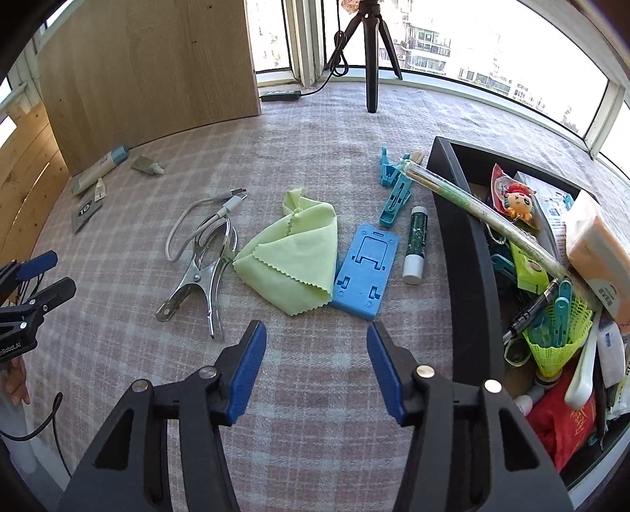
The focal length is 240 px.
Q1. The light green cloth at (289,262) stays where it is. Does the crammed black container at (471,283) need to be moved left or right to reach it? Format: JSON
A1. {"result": "left"}

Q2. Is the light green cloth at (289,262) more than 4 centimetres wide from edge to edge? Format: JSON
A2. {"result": true}

